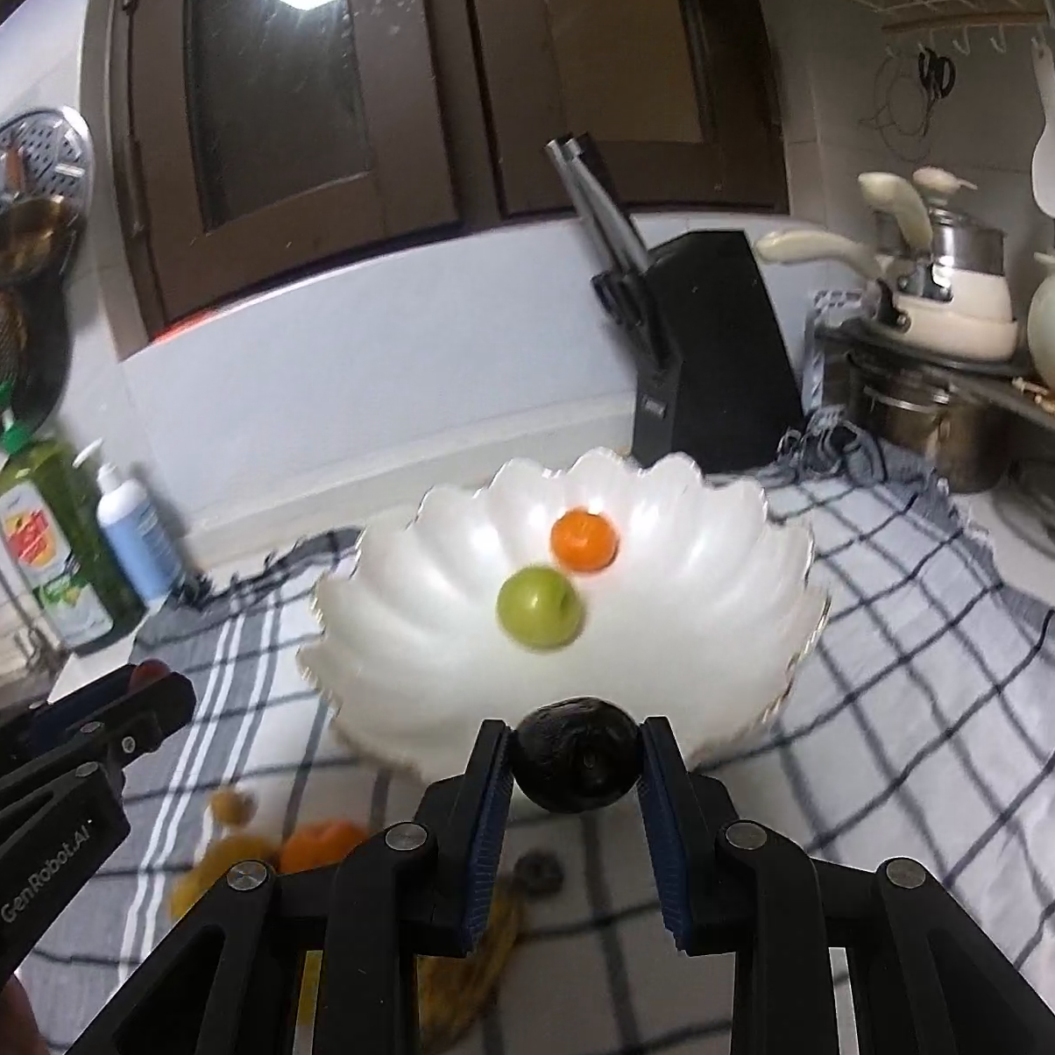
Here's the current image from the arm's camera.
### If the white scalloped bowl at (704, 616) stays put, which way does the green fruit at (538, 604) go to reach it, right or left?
Right.

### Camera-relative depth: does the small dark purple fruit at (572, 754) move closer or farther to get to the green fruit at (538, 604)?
Farther.

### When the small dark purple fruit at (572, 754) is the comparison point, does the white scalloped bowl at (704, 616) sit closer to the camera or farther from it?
Farther.

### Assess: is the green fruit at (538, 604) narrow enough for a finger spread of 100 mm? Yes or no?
Yes.

